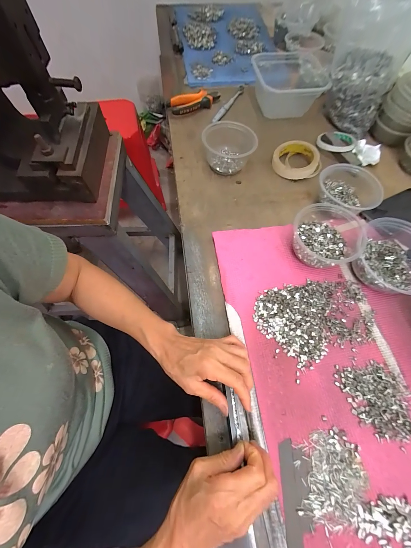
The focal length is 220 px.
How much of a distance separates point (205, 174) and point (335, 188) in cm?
27.7

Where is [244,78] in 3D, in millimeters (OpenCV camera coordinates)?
(116, -580, 653)

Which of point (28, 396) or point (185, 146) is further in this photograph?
point (185, 146)

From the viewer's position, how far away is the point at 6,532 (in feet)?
0.639

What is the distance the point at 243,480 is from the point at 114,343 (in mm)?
342

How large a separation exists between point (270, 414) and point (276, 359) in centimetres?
7.3

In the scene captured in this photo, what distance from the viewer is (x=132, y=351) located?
18.43 inches

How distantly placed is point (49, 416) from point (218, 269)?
0.302 meters

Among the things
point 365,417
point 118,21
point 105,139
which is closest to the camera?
point 365,417

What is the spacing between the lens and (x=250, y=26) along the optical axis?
2.427 feet

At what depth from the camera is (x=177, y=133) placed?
569mm

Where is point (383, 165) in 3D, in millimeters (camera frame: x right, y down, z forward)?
(435, -265, 537)

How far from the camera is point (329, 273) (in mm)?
397

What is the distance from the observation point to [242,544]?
0.255m

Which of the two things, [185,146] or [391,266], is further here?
[185,146]

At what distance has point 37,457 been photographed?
0.227m

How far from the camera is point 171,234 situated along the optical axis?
105.9 cm

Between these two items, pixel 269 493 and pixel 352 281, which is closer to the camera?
pixel 269 493

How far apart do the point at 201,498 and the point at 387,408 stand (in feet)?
0.900

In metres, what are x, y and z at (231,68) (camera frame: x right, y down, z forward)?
(0.081, -0.635, 0.679)

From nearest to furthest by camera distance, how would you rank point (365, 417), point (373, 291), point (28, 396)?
point (28, 396) < point (365, 417) < point (373, 291)

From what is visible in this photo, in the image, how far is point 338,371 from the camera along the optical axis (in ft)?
1.081

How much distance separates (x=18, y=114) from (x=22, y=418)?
1.532ft
